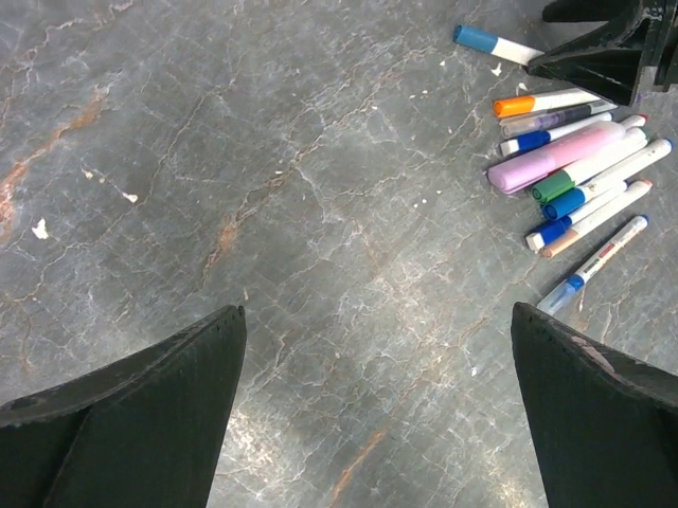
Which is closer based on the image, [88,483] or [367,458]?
[88,483]

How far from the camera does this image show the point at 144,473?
89 mm

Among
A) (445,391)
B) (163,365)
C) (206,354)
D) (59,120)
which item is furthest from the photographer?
(445,391)

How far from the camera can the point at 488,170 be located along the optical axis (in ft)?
1.083

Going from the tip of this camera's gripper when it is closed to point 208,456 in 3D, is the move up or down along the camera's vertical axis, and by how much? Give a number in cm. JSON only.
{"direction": "down", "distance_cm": 3.3}

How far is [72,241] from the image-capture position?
0.265 metres

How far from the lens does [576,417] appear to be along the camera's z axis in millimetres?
93

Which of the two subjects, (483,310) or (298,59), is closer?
(298,59)

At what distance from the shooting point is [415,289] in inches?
12.58

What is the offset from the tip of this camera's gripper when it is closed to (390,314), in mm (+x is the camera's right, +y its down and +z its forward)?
(24, 23, 166)

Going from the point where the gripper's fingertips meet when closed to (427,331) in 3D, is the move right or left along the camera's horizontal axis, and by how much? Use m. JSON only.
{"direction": "right", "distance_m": 0.051}

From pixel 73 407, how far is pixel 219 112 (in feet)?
0.785

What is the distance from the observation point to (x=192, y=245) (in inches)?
11.09

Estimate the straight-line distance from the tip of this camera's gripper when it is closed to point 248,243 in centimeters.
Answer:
15.8

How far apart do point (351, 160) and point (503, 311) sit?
0.530 feet

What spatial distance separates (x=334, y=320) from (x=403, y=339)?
0.052 metres

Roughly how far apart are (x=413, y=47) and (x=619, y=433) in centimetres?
29.9

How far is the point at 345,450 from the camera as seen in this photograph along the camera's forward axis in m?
0.308

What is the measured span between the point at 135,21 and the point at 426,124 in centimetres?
18.9

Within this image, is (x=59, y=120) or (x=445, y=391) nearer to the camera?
(x=59, y=120)

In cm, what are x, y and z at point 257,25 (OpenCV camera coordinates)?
(-5.0, -14.2, 28.9)

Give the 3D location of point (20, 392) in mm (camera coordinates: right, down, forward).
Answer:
(-170, 74, 260)

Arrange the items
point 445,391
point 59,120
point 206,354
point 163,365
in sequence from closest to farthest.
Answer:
point 163,365 → point 206,354 → point 59,120 → point 445,391

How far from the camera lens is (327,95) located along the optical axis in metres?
0.301

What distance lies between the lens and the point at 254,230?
11.44 inches

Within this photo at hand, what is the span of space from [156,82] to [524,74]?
261 mm

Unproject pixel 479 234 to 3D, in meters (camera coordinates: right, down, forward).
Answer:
(0.105, -0.015, 0.333)
